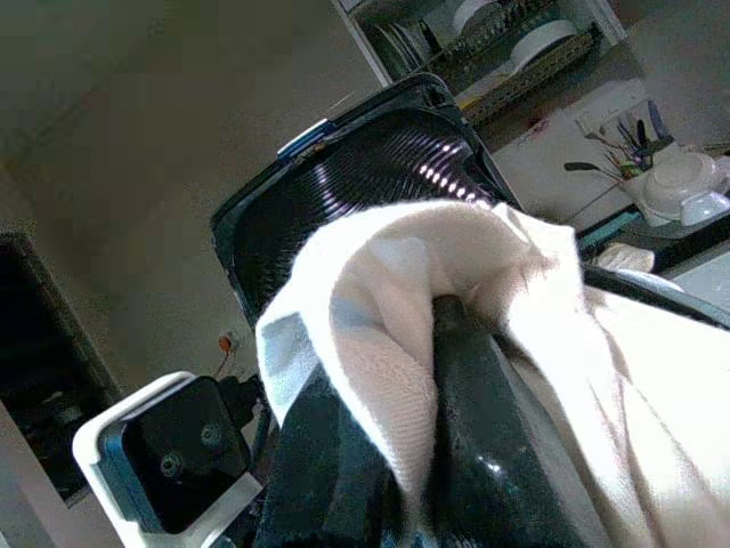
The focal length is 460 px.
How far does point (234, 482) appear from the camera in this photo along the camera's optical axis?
176mm

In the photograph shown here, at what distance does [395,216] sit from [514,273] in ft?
0.102

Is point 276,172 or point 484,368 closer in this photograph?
point 484,368

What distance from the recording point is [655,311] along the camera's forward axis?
0.092 meters

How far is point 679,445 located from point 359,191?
29.08 inches

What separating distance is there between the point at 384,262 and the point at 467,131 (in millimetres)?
722

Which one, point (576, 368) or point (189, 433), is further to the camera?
point (189, 433)

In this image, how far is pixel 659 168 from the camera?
4.131 ft

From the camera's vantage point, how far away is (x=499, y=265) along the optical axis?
0.090 m

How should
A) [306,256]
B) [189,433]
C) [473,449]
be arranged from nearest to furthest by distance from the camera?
[473,449] → [306,256] → [189,433]

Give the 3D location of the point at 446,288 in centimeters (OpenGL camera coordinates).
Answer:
(1.5, -0.4, -8.7)

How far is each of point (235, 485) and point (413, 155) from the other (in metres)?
0.655

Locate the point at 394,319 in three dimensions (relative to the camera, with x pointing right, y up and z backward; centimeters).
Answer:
(0.4, -0.8, -7.1)

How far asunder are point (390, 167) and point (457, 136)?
0.119 m

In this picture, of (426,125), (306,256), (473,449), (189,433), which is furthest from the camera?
(426,125)

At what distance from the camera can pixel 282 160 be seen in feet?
2.688

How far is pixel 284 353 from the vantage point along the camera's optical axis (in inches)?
3.11

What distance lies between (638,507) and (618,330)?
1.40 inches

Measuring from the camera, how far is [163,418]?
0.526ft

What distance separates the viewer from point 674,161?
48.65 inches

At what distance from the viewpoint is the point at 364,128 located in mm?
785

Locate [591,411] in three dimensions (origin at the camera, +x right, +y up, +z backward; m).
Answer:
(0.034, -0.022, -0.070)

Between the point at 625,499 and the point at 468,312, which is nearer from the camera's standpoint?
the point at 625,499
